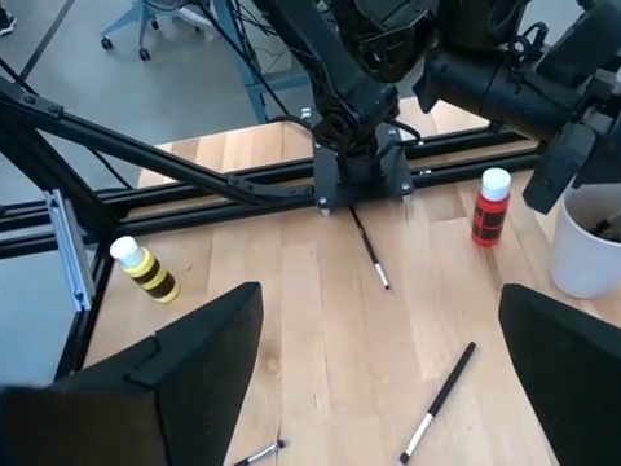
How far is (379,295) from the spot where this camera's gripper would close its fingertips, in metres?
0.371

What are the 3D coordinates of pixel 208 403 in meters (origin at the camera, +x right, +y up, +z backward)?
(-0.018, -0.031, -0.078)

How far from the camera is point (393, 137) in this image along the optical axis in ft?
1.881

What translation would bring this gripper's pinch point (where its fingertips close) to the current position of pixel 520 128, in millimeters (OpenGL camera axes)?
(142, 98, -202)

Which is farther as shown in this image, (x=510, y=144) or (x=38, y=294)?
(x=38, y=294)

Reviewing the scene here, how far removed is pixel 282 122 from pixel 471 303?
420 millimetres

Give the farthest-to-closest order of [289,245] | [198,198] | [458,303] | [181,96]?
[181,96] > [198,198] > [289,245] > [458,303]

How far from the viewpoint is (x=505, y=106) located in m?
0.303

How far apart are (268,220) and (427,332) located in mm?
257

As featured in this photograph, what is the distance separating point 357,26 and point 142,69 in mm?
2664

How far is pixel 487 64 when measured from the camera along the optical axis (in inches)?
11.78

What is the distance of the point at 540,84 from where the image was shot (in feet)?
0.933

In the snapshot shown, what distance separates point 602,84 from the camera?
27.3cm

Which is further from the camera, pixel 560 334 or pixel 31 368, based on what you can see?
pixel 31 368

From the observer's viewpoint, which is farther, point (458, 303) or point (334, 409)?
point (458, 303)

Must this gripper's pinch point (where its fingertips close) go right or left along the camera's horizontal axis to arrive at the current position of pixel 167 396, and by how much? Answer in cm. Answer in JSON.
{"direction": "left", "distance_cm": 4.1}

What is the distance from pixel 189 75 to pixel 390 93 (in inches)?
90.63

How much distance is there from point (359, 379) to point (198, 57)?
2589 mm

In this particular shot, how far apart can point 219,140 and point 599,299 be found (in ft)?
1.886

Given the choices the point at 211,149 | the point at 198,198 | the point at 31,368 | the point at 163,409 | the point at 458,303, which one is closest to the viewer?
the point at 163,409

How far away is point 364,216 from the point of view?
542 mm

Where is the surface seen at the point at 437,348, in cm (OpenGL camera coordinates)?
(13.0, -11.8, -42.0)

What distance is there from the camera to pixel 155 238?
598mm

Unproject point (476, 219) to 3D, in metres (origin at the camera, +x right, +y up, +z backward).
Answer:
(0.185, 0.015, -0.453)

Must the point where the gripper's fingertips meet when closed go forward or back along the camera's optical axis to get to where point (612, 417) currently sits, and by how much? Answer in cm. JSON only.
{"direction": "back", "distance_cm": 4.4}

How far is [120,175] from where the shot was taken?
0.702 meters

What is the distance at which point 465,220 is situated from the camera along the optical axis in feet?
1.651
